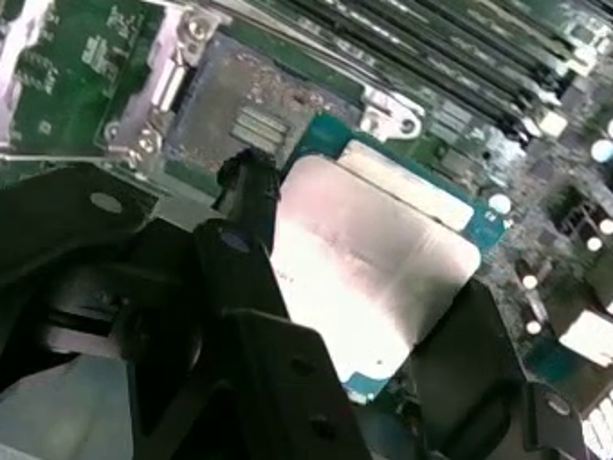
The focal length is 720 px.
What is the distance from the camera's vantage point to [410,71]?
26.0 cm

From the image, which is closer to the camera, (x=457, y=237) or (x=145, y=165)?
(x=457, y=237)

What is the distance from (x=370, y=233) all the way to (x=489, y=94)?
13.8 centimetres

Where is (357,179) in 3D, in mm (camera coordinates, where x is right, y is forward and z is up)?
(10, 140, 10)

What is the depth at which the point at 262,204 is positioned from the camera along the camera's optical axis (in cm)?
13.5

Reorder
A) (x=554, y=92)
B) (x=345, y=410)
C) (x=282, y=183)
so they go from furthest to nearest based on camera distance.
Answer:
(x=554, y=92) → (x=282, y=183) → (x=345, y=410)

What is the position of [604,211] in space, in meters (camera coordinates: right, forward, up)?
(0.115, 0.277, 0.007)

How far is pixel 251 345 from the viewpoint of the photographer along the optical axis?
3.45 inches

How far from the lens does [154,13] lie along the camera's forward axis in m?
0.257

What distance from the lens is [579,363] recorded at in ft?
0.963

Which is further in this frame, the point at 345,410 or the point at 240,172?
the point at 240,172

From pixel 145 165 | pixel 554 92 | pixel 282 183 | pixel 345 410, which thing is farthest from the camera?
pixel 145 165

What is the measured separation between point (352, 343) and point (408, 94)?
0.437 ft

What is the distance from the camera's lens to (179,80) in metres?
0.259

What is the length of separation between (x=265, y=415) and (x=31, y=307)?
0.136 ft

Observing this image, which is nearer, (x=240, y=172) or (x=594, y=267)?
(x=240, y=172)

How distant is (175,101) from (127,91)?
20mm

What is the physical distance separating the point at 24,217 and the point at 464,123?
0.199m

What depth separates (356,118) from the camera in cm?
26.5

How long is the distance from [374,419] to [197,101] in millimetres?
160

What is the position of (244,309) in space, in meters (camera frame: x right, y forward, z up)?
(-0.008, 0.097, -0.011)

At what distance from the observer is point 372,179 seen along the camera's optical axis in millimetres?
142

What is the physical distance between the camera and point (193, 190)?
282 millimetres
